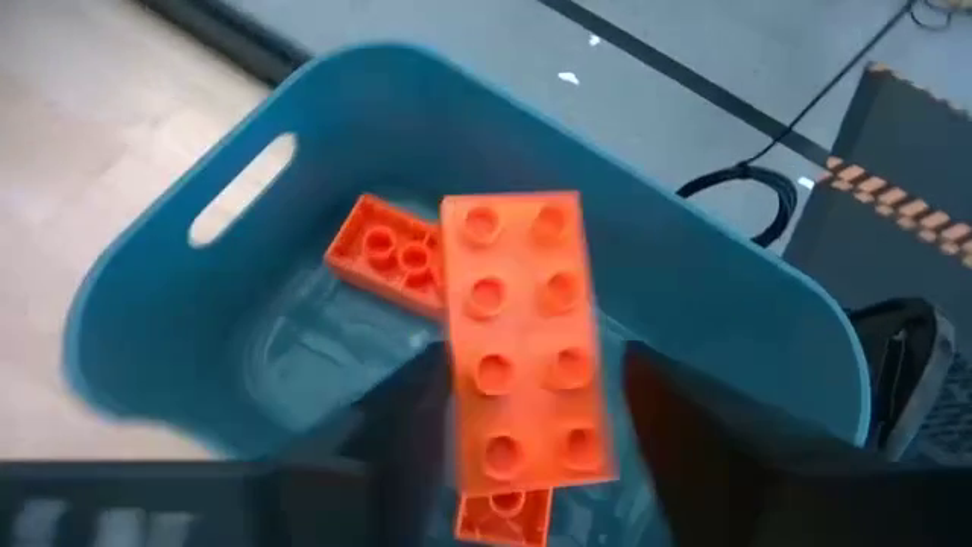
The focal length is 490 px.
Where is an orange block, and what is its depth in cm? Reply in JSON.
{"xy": [532, 424], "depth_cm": 9.9}
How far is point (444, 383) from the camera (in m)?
0.091
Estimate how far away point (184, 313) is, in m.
0.149
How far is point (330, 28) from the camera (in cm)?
23.8
